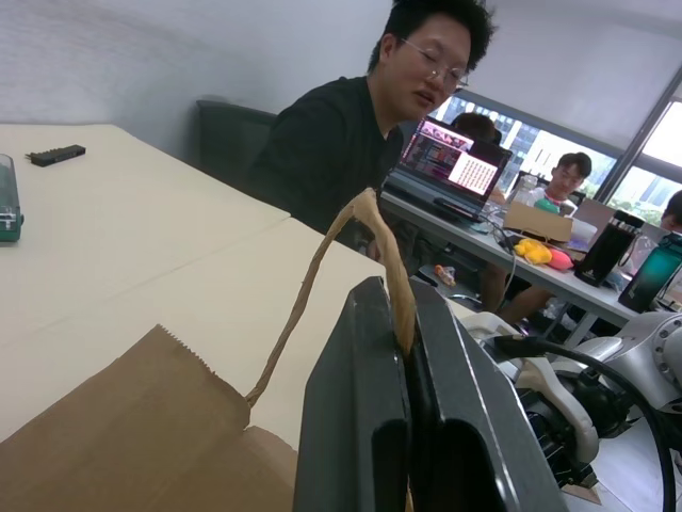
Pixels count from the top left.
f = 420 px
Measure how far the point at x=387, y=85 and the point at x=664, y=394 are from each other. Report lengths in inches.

29.1

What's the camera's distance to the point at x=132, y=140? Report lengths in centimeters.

85.5

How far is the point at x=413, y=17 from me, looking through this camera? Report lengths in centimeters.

79.7

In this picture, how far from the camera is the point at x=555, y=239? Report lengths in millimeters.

1170

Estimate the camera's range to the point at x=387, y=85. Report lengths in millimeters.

861

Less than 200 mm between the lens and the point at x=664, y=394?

No.

